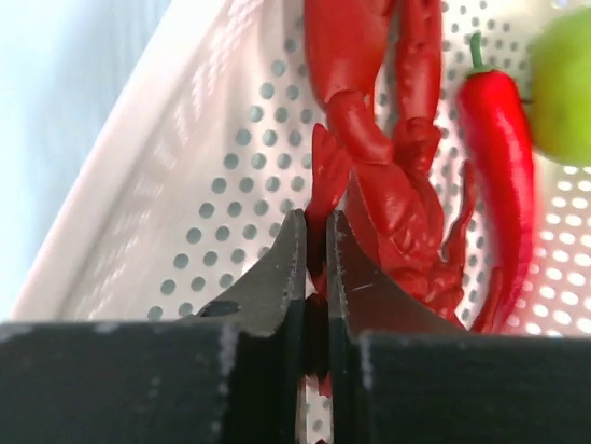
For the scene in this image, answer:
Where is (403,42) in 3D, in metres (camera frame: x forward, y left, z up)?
(0.210, -0.054, 0.091)

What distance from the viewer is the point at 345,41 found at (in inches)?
7.04

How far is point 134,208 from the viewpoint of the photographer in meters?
0.182

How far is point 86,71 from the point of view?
0.625 ft

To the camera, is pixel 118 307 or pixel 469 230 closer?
pixel 118 307

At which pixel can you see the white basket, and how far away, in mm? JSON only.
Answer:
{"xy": [184, 191], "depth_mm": 191}

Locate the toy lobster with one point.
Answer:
(382, 180)

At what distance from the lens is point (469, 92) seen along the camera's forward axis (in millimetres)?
218

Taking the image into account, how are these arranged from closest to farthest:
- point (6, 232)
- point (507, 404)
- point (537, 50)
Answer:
point (507, 404) < point (6, 232) < point (537, 50)

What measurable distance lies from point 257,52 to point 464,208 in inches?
5.40

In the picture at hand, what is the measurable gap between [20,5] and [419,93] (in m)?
0.183

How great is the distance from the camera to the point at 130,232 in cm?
18.3

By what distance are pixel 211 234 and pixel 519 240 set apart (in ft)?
0.543

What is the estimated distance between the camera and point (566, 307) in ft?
0.786

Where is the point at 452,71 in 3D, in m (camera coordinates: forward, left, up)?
(0.233, -0.089, 0.085)

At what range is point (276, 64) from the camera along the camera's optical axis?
0.635ft

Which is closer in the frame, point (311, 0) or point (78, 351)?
point (78, 351)

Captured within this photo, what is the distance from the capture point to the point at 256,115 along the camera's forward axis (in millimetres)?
195

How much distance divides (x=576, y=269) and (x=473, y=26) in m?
0.157
